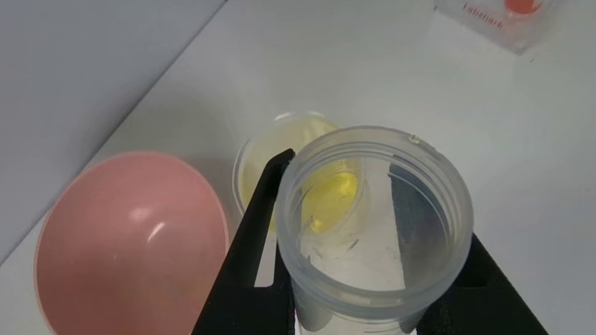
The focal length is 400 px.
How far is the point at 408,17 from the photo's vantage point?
0.367 metres

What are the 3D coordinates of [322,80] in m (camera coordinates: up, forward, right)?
(0.080, 0.369, 0.024)

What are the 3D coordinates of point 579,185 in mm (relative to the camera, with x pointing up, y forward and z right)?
(-14, 300, 220)

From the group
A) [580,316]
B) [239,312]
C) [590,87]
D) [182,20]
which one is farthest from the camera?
[182,20]

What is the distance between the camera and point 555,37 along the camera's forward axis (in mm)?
333

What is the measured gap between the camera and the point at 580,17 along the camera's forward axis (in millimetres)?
332

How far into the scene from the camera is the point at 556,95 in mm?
321

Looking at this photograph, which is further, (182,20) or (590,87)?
(182,20)

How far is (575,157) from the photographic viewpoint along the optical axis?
12.02 inches

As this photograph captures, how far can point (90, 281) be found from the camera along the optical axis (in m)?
0.319

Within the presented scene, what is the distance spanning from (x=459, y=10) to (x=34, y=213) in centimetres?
43.2

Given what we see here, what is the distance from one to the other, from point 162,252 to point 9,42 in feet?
0.621

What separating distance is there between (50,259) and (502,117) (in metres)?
0.373

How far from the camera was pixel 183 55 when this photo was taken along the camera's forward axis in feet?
1.319

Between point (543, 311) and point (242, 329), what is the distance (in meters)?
0.299

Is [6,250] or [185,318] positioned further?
[6,250]

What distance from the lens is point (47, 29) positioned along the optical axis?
28.6cm

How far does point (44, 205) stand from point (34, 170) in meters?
0.048

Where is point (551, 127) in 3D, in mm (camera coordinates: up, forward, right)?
(32, 315, 207)

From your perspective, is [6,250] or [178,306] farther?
[6,250]

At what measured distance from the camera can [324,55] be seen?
376mm

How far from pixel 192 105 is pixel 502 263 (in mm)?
304

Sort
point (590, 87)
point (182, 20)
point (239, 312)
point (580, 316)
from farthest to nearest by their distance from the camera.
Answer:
point (182, 20)
point (590, 87)
point (580, 316)
point (239, 312)
